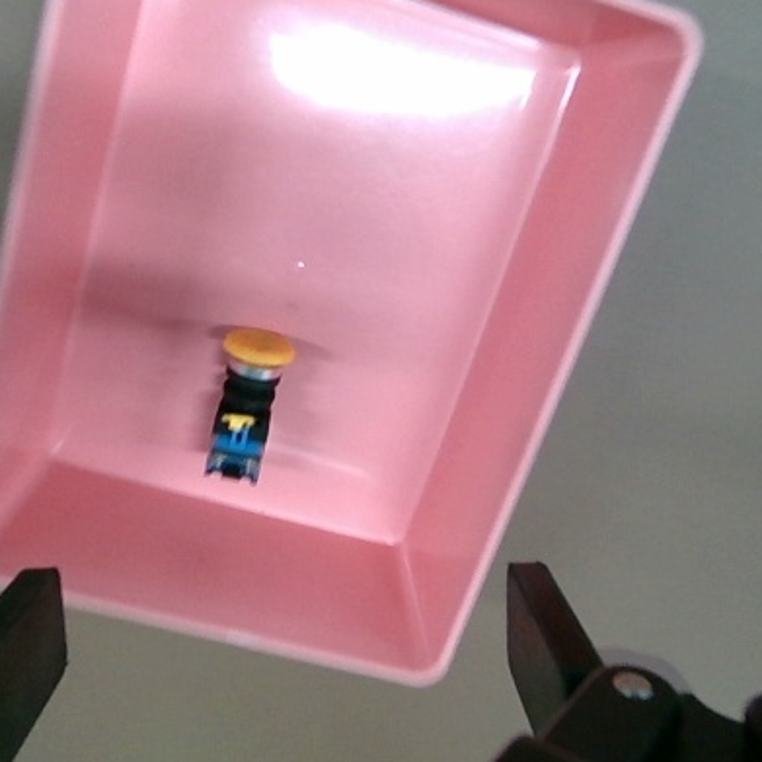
[request] Vertically, in the tool's frame, how far is it from the tool tip's line to the tray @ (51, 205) in inches? Roughly is fine.
[reply] Moving 3 in up aligns it.
[request] Hey, is the hand aimed at the button to within about 0.6 in?
[reply] no
[request] If I wanted my jaws lined up with the tray, how far would I slide sideways in inches? Roughly is fine.
[reply] Approximately 5 in left.
[request] Give the depth of the tray relative to the camera. I need it in inches. Roughly is fine.
[reply] 13 in from the camera.
[request] The button: how far in front of the fingers, along the direction the hand points in inches? Roughly is fine.
[reply] 9 in ahead.
